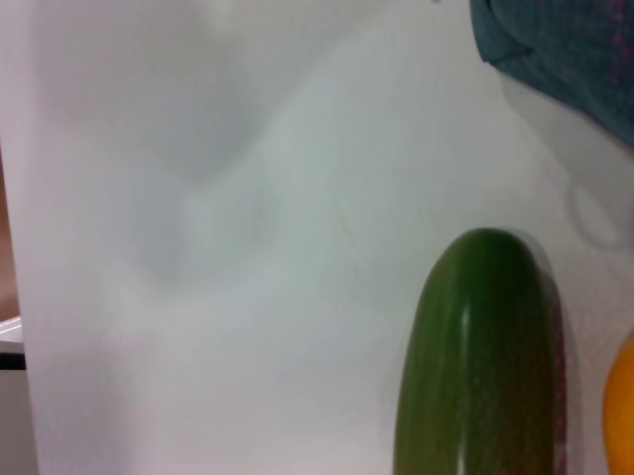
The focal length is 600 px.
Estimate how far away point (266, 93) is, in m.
0.273
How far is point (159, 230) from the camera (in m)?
0.284
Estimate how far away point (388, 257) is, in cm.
24.7
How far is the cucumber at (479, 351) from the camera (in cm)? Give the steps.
Actual size ~ 4.7 cm
Edges: (408, 351), (551, 351)
Apparent size = 551 - 408 = 143 px
Distance from the camera = focal length * actual size / apparent size = 600 * 4.7 / 143 = 19.7 cm
